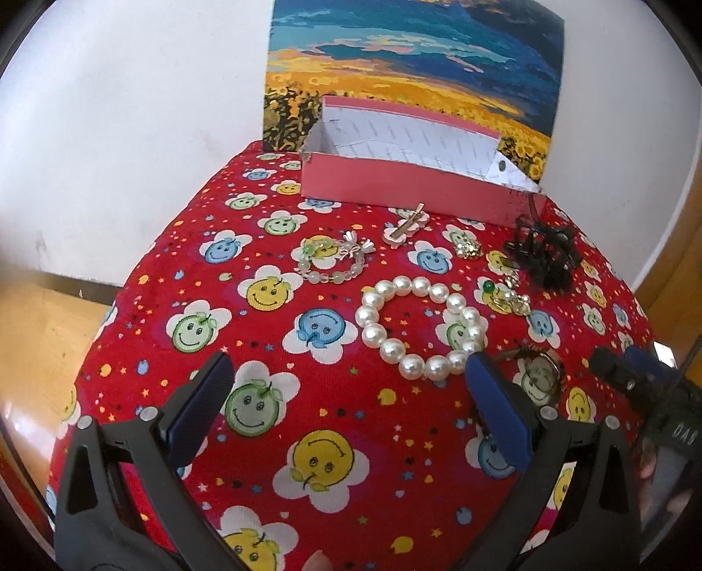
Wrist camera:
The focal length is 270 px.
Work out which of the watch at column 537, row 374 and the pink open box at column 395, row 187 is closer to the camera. the watch
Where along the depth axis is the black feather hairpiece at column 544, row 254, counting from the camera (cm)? around 20 cm
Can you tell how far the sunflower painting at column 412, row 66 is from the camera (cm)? around 29 cm
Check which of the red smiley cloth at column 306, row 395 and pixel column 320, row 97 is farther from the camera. pixel column 320, row 97
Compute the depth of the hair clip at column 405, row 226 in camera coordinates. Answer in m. around 0.22 m
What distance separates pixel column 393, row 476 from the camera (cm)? around 9 cm
